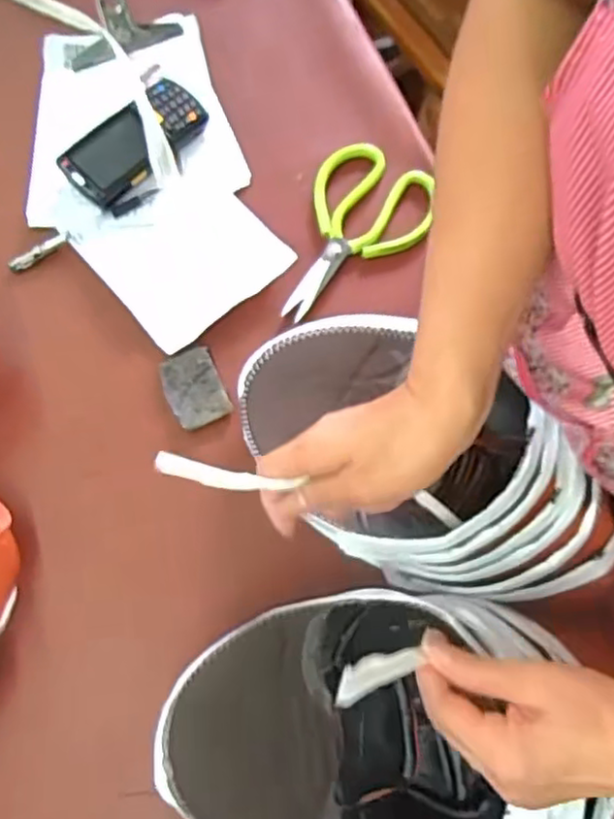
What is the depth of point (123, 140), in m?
0.642
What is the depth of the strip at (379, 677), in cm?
38.8
